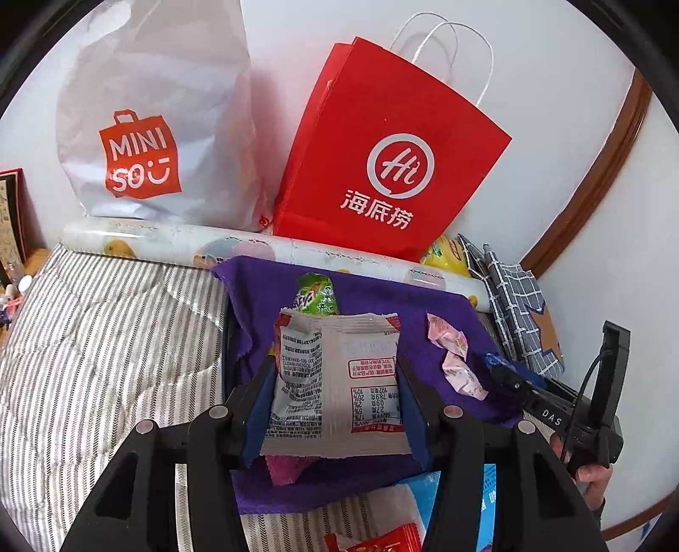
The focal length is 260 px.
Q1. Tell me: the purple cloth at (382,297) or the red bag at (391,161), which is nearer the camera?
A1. That's the red bag.

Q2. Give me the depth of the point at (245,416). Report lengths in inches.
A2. About 2.9 inches from the camera.

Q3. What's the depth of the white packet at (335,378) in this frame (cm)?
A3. The white packet at (335,378) sits about 10.7 centimetres away.

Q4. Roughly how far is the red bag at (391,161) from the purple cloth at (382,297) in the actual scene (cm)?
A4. 16.0 centimetres or so.

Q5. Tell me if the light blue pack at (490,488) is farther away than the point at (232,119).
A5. no

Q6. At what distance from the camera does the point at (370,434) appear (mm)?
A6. I'd estimate 98 millimetres.

